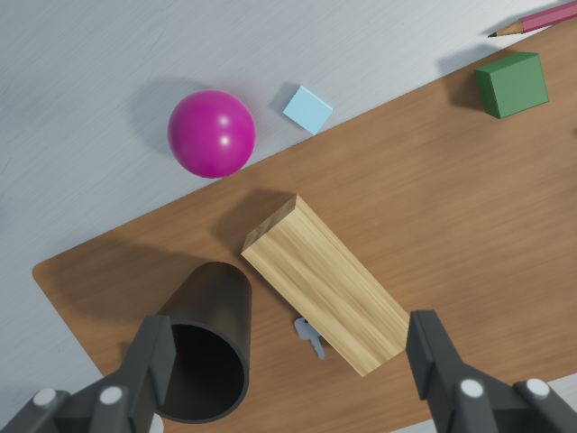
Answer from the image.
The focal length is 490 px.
Distance of the block at (307, 110) from the lens (cm)? Round it. -> It's about 32 cm away.
Is the key at (309, 334) nearer to the point the photo was taken from than the ball at (211, 133)? -> no
Nearer to camera: the cube at (511, 85), or the cup at (202, 352)? -> It looks like the cube is nearer.
Estimate the camera's range to the pencil at (539, 20). Answer in cm. Round it. -> I'd estimate 30 cm.
